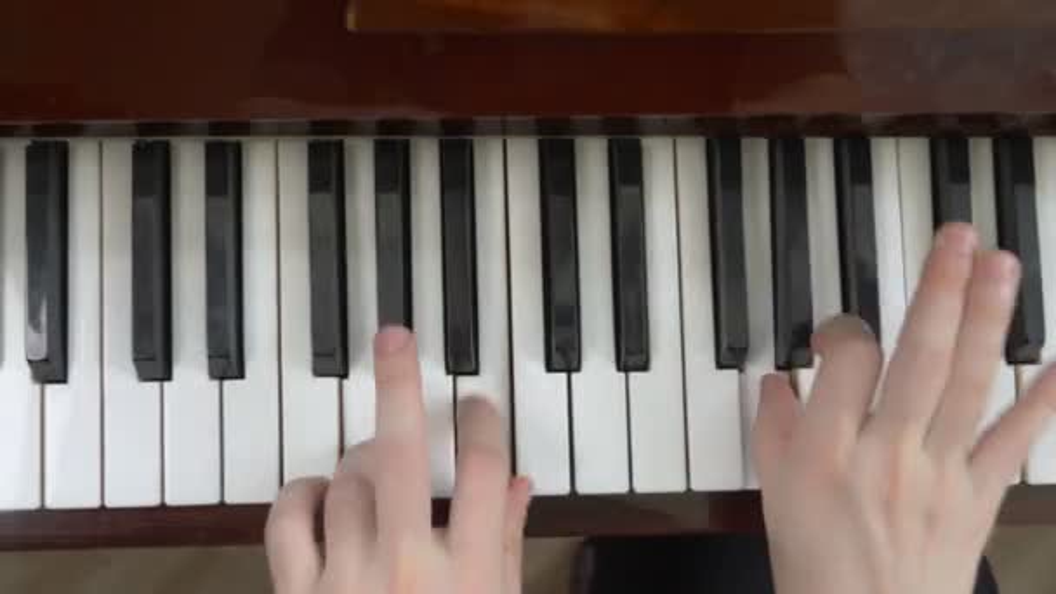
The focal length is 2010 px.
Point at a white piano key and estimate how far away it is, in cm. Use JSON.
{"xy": [85, 356], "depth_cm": 81.7}
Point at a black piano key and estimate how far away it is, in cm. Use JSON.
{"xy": [47, 259], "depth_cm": 81.0}
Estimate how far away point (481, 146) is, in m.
0.821
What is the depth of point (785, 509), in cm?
80.4
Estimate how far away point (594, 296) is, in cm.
82.1
